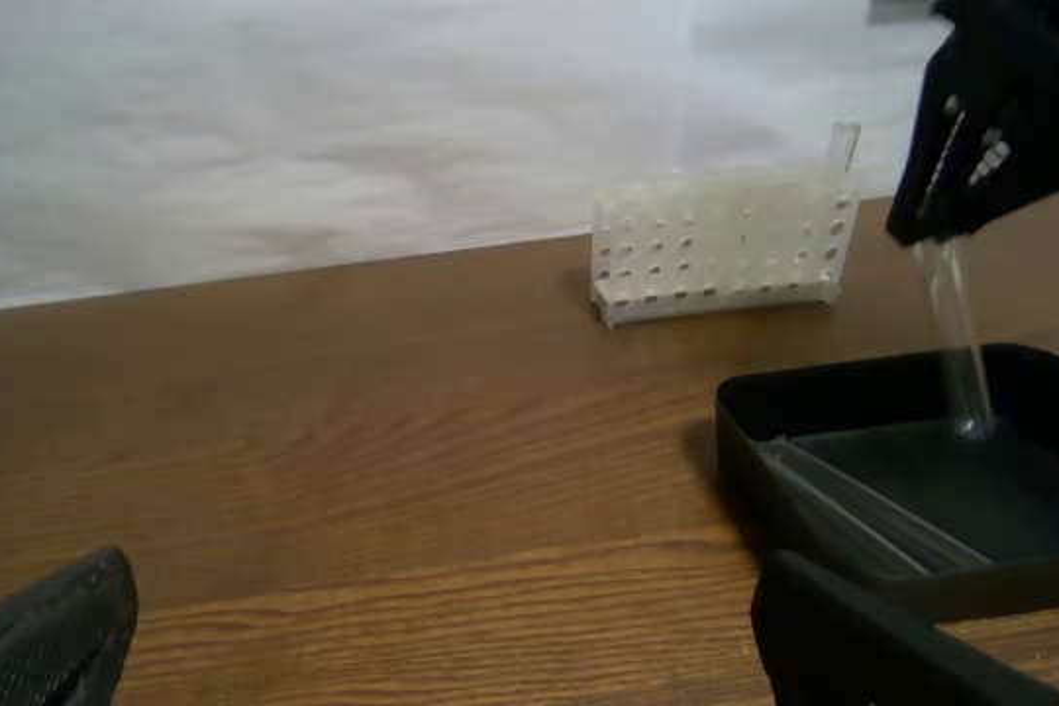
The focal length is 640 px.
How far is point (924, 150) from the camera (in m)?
0.271
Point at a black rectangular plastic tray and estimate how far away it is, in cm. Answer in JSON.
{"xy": [865, 393], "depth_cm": 34.4}
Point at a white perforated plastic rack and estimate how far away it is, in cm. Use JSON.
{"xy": [716, 242], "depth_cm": 45.2}
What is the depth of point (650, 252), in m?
0.452
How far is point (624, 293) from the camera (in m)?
0.467
